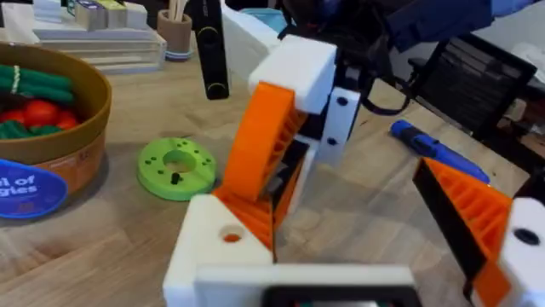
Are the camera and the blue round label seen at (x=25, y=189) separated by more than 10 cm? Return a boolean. true
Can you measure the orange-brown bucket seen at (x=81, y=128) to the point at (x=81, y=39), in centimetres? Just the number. 27.5
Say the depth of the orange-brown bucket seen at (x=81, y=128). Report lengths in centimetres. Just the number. 23.2
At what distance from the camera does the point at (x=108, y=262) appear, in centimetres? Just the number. 26.2
